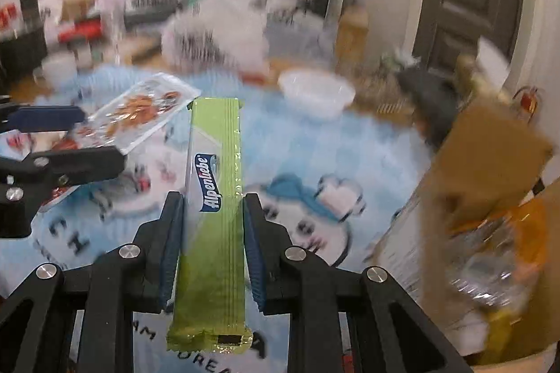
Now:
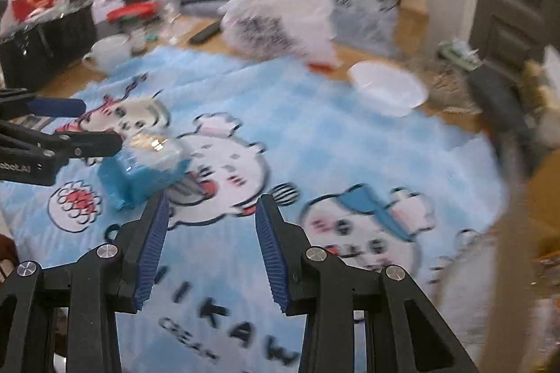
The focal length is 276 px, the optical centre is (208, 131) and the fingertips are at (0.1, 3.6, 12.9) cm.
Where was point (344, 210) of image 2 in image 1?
[273, 199]
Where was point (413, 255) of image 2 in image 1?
[344, 234]
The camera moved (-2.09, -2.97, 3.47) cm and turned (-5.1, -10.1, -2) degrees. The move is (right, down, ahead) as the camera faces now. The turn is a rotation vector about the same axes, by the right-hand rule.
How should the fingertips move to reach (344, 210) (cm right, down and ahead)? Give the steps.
Match in image 1: (273, 199)
Lens distortion: too large to triangulate
Estimated depth ~ 26.1 cm
Right of the camera ~ 14.7 cm
Down from the camera ~ 8.4 cm
Offset = (right, down, depth) - fingertips = (14.7, 8.4, 26.1) - (0.1, 3.6, 12.9) = (14.6, 4.8, 13.2) cm
Between the fingers? no
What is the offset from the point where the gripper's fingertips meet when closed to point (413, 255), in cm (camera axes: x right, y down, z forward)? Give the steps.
Match in image 1: (344, 234)
Lens distortion: too large to triangulate
Estimated depth ~ 20.1 cm
Right of the camera ~ 21.0 cm
Down from the camera ~ 12.6 cm
Offset = (right, down, depth) - fingertips = (21.0, 12.6, 20.1) - (0.1, 3.6, 12.9) = (20.9, 9.0, 7.2) cm
Between the fingers? no
